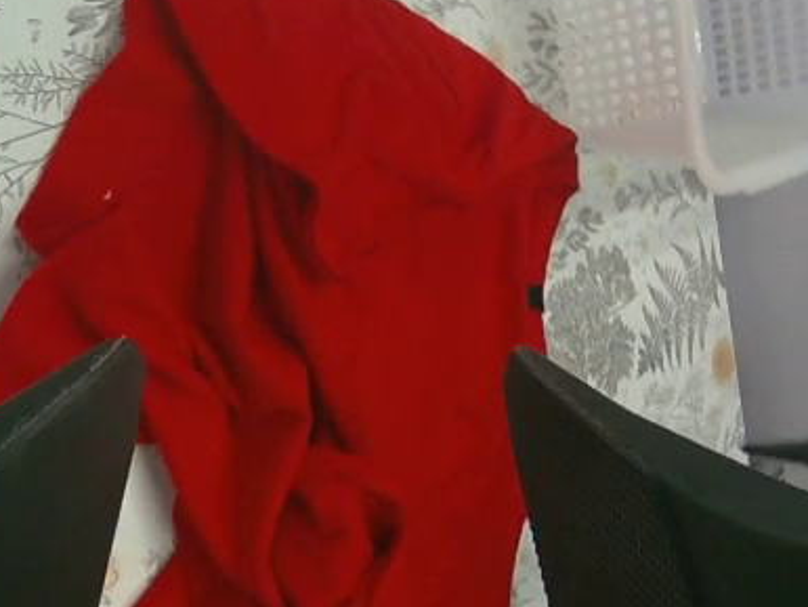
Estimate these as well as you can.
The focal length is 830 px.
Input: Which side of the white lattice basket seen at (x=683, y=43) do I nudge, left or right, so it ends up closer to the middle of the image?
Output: Right
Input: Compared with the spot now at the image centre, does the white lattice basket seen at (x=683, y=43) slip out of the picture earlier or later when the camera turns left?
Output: Earlier
